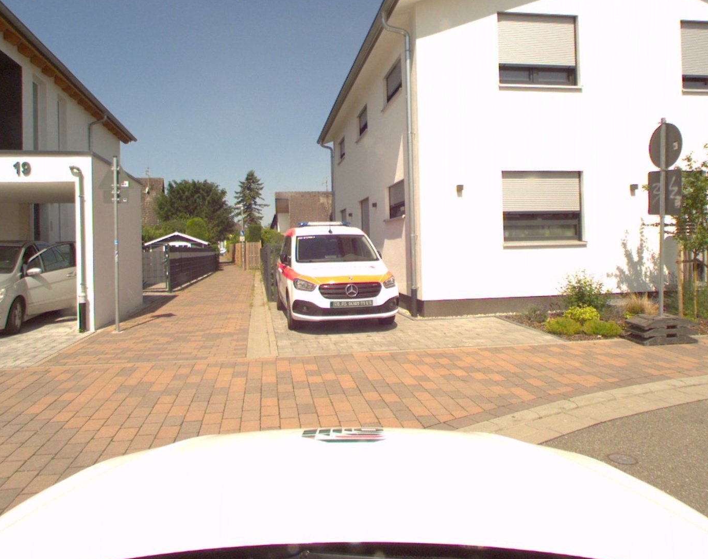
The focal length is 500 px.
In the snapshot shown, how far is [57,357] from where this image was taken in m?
6.28

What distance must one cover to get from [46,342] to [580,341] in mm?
7769

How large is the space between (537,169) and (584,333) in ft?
11.5

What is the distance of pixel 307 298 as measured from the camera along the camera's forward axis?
303 inches

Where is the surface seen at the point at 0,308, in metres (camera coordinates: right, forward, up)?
(-5.56, 7.70, -0.44)

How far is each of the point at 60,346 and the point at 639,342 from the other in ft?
26.1

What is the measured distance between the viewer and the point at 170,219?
137ft

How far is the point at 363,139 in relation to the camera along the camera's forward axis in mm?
14316

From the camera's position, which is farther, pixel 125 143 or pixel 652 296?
pixel 125 143

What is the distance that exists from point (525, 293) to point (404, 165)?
3.45 meters

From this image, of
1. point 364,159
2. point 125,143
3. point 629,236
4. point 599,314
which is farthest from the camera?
point 125,143

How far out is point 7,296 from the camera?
25.8 feet

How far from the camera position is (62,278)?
922cm

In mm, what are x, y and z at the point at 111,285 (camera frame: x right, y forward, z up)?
(-4731, 9574, -110)

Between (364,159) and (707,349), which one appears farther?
(364,159)

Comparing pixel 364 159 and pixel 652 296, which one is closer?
pixel 652 296

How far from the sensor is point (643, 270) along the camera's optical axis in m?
10.0

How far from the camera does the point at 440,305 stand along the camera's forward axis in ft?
31.1

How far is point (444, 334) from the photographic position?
7644 mm

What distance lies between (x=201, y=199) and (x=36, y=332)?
3607cm

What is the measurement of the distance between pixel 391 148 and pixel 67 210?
1044cm

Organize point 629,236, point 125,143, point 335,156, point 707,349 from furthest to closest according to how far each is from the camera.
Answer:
1. point 125,143
2. point 335,156
3. point 629,236
4. point 707,349

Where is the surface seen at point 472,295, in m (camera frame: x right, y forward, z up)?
(2.20, 9.58, -0.27)
